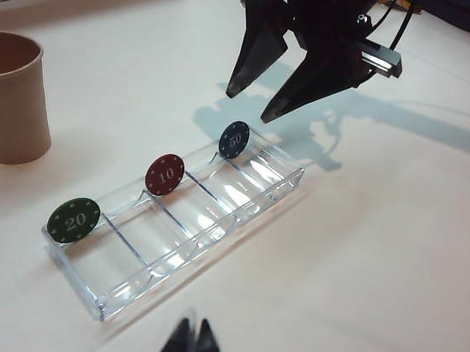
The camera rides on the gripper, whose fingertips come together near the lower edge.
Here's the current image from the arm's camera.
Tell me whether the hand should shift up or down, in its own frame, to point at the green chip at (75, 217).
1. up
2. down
2.
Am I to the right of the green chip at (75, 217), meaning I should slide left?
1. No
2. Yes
2.
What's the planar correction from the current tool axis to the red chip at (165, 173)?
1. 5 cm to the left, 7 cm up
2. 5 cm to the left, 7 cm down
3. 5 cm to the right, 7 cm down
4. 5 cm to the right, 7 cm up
2.
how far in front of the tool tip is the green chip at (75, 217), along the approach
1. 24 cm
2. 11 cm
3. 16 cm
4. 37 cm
3.
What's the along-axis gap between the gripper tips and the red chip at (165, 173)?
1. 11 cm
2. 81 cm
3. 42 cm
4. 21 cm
4.
